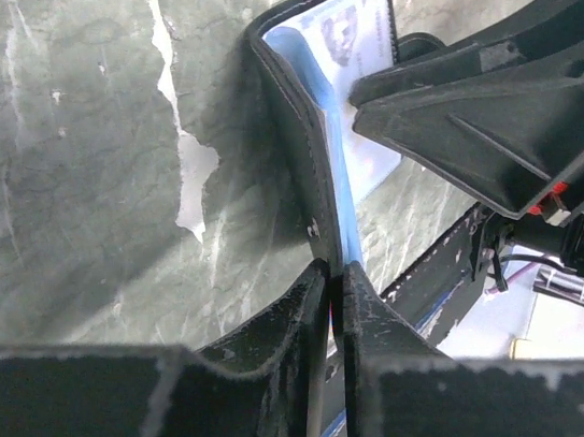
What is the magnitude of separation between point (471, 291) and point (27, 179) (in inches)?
16.08

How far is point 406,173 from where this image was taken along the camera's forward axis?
275 mm

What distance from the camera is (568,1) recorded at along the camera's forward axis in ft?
0.539

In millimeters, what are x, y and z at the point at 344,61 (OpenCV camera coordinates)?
(22, -65, 189)

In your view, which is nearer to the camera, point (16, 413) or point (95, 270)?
point (16, 413)

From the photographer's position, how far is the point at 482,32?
0.181 meters

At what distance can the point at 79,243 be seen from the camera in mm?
138

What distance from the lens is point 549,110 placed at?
0.163 meters

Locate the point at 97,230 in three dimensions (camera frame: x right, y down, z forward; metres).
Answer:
(-0.055, 0.003, 0.141)

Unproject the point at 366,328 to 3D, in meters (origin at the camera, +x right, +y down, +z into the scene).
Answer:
(0.014, 0.021, 0.089)

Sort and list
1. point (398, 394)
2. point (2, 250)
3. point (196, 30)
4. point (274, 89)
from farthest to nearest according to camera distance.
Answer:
point (274, 89)
point (196, 30)
point (2, 250)
point (398, 394)

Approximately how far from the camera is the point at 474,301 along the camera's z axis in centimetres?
46.1

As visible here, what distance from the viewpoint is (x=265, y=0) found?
0.159m

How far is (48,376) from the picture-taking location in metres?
0.036

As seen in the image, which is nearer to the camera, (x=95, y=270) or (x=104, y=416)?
(x=104, y=416)

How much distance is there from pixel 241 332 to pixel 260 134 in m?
0.101

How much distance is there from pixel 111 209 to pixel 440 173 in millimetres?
122

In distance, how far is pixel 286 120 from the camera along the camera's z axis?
17.0cm

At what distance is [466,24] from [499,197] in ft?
0.484

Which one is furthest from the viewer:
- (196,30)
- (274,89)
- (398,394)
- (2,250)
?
(274,89)

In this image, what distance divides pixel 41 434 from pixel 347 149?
18.5 cm

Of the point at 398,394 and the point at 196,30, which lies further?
the point at 196,30

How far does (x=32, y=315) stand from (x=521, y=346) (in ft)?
2.644
